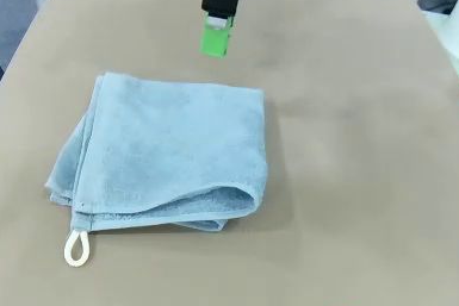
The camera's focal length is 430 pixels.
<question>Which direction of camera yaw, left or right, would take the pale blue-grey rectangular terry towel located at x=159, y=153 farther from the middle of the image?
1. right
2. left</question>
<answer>1</answer>
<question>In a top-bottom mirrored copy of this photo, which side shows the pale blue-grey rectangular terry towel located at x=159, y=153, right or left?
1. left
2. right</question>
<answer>1</answer>
